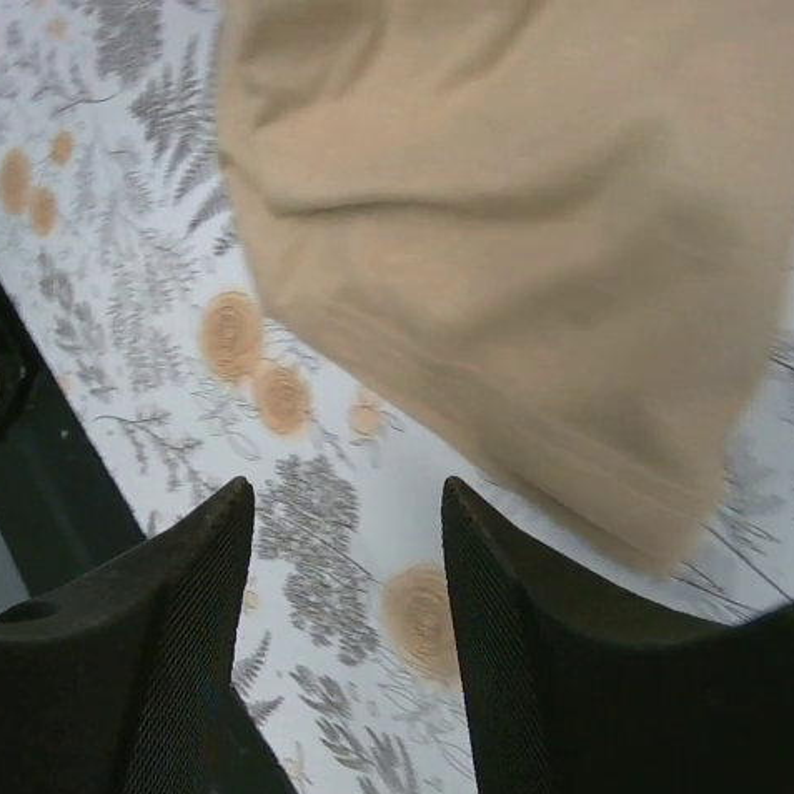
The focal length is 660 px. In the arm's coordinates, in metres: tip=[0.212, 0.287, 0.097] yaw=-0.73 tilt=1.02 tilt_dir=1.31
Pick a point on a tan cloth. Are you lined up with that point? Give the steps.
Tan cloth: pixel (520, 208)
Where the gripper would land, going straight down: (499, 464)
Gap right in the picture ~ 0.009 m
Gap up in the picture ~ 0.081 m
Picture right, in the arm's axes = (cos(yaw), sin(yaw)) = (cos(-0.73), sin(-0.73)) = (0.745, -0.667)
Picture up, in the arm's axes = (-sin(yaw), cos(yaw)) = (0.667, 0.745)
Move = gap right * picture right + gap up * picture up = 0.009 * (0.745, -0.667) + 0.081 * (0.667, 0.745) = (0.061, 0.054) m
New position = tip + move = (0.212, 0.287) + (0.061, 0.054) = (0.273, 0.341) m
Length of the move = sqrt(0.061**2 + 0.054**2) = 0.081 m
Lined up (within 0.02 m)? 0.081 >= 0.02, so no
